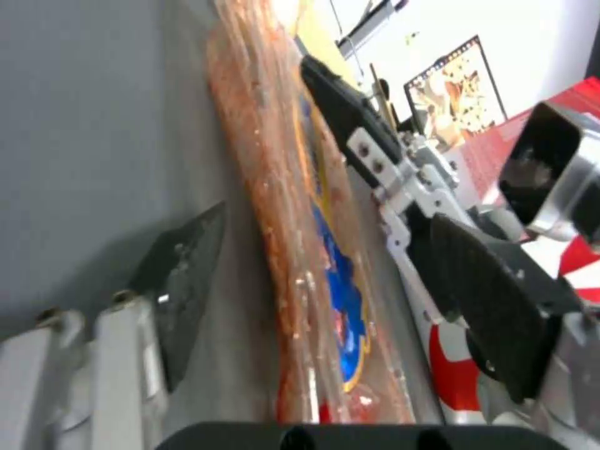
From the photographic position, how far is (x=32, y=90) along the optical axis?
91mm

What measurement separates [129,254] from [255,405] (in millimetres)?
69

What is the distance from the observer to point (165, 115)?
0.444 ft

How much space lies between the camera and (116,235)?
0.327ft

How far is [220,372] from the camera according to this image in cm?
11.9

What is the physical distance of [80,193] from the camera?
94mm

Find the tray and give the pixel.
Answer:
(312, 250)

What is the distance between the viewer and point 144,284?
0.277 feet

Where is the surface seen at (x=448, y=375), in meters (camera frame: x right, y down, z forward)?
(0.190, 0.142, 0.385)

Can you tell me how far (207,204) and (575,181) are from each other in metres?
0.169

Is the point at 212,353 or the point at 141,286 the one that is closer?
the point at 141,286

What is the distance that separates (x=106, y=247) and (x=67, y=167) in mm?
22

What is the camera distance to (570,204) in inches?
5.59

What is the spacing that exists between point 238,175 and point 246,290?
5.1cm

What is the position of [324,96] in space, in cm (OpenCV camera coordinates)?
(1.4, -5.2, 16.3)

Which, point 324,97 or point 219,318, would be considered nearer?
point 219,318

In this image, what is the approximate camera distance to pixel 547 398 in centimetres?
7.4

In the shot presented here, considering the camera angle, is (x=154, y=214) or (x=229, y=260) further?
(x=229, y=260)
